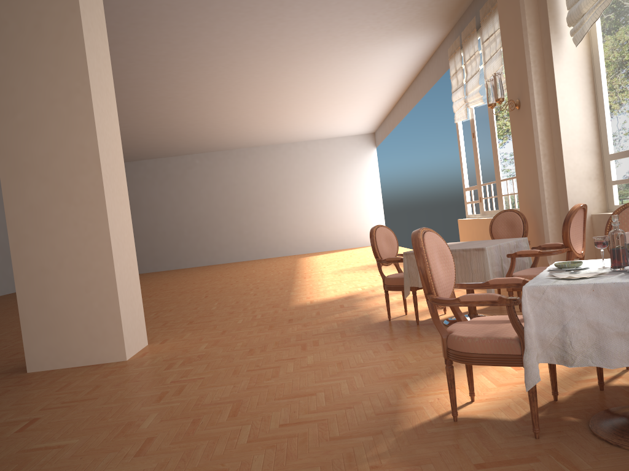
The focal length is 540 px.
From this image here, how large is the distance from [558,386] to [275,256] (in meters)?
16.8

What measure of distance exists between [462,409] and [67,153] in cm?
394

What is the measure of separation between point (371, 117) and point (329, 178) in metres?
3.62

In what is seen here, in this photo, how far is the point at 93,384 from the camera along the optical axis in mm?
4161

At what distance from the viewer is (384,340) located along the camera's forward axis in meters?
4.47

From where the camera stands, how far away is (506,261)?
14.5ft

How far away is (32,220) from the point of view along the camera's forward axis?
482cm

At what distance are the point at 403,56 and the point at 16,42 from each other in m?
7.32

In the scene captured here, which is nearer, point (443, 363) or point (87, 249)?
point (443, 363)

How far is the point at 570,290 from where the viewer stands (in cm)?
202

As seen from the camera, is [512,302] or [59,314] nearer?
[512,302]

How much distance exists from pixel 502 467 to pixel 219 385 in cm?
212

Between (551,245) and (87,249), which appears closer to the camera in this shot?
(551,245)

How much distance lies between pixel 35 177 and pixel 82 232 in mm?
629

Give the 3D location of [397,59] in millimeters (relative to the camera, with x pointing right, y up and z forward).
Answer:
(1601, 3550, 10554)

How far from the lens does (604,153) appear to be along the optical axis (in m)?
4.90

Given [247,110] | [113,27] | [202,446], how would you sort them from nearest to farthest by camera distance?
[202,446], [113,27], [247,110]

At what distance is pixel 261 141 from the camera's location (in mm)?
18464

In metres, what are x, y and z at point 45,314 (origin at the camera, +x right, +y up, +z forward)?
(-2.40, -0.64, 4.85)

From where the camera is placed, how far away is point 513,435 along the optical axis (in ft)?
7.73

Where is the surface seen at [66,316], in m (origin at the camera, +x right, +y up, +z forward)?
(-2.21, -0.67, 4.85)

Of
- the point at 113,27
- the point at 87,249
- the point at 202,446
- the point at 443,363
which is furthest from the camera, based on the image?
the point at 113,27

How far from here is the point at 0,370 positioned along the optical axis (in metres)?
5.14
